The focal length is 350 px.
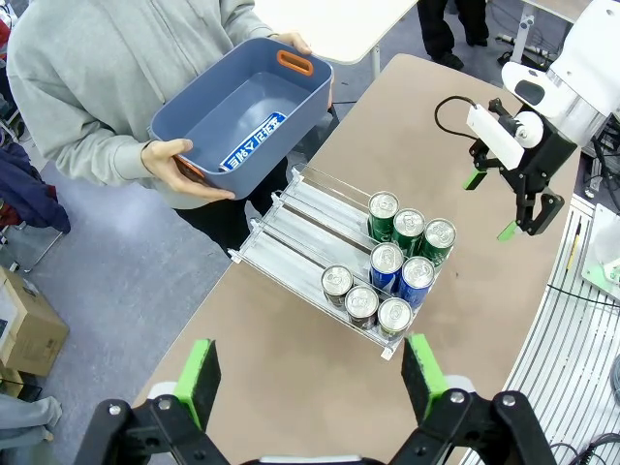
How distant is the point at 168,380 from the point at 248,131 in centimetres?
52.3

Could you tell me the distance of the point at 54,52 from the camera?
38.1cm

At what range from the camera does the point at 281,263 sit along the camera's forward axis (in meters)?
0.70

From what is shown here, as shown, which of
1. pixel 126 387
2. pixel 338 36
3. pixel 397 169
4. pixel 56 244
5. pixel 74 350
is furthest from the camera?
pixel 56 244

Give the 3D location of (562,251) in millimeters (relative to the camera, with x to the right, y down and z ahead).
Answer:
(650, 41, 737)

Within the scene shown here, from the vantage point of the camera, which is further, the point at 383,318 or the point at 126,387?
the point at 126,387

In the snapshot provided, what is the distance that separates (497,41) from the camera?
7.048 ft

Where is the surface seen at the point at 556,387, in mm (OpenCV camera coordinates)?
(566, 350, 606)

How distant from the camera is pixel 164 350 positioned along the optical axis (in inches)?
62.27

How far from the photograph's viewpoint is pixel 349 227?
712 millimetres

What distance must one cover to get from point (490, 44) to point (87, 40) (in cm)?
271.6

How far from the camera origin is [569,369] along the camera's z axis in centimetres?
61.4

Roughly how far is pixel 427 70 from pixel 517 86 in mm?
678

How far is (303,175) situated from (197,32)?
0.39m

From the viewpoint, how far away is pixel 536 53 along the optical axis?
2015mm

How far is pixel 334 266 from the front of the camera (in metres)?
0.56

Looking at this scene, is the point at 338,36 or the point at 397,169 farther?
the point at 338,36
